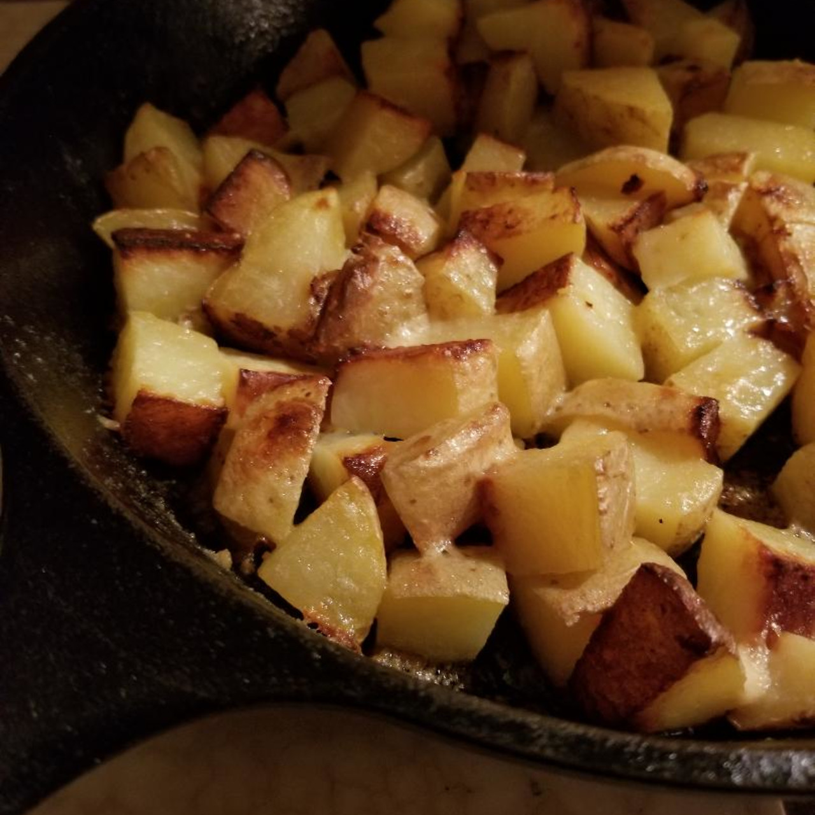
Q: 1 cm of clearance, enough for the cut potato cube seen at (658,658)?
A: No.
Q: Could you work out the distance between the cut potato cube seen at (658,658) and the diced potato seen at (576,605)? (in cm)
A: Approximately 1.8 cm.
